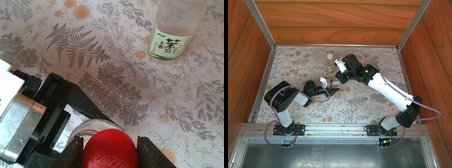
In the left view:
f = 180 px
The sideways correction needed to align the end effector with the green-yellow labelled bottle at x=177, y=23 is 9 centimetres right.
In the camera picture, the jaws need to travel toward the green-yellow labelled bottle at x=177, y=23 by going up.
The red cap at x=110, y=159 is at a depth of 9 centimetres.
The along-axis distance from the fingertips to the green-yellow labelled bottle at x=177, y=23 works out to 17 centimetres.
